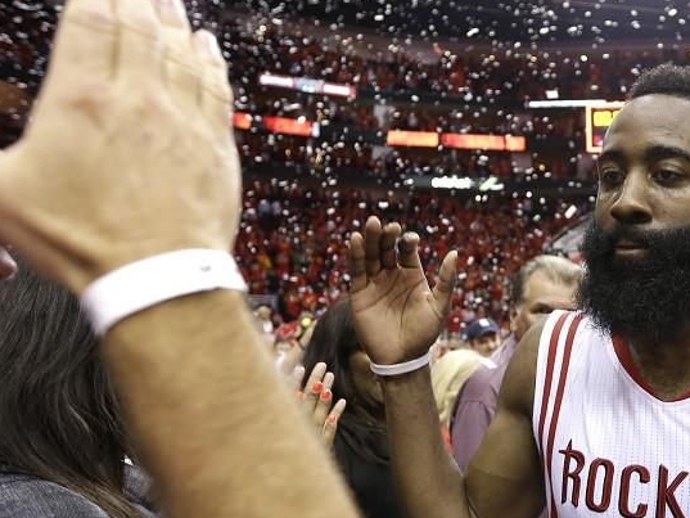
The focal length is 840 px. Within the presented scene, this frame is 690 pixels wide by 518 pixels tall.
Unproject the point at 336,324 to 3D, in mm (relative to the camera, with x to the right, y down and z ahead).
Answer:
(-28, 223, 2883)

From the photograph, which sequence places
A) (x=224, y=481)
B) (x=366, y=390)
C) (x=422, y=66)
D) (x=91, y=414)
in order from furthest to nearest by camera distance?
1. (x=422, y=66)
2. (x=366, y=390)
3. (x=91, y=414)
4. (x=224, y=481)

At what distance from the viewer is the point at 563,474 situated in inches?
73.9

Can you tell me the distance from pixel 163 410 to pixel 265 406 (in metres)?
0.07

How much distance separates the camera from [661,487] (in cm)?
176

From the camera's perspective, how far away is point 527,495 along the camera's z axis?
2.04m

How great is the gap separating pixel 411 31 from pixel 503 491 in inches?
1009

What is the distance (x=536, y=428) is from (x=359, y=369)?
93cm

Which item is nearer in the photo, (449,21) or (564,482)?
(564,482)

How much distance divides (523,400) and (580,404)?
0.15 meters

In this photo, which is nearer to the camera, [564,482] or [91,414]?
[91,414]

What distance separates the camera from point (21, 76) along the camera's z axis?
19096 mm

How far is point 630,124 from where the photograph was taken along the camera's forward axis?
6.61ft

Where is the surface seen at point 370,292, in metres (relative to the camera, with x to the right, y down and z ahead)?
(0.06, 0.07, 1.89)

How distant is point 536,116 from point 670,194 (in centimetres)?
2525

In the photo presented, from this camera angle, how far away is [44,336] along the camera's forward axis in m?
1.55

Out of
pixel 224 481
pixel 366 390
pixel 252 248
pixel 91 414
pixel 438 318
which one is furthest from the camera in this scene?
pixel 252 248

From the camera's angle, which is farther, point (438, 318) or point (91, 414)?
point (438, 318)

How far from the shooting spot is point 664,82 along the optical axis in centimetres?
207

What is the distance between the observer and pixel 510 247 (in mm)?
24197

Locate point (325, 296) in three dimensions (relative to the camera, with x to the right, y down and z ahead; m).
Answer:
(-0.45, 0.90, 20.64)

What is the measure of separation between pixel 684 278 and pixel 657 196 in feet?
0.67

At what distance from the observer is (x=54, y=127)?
60 centimetres
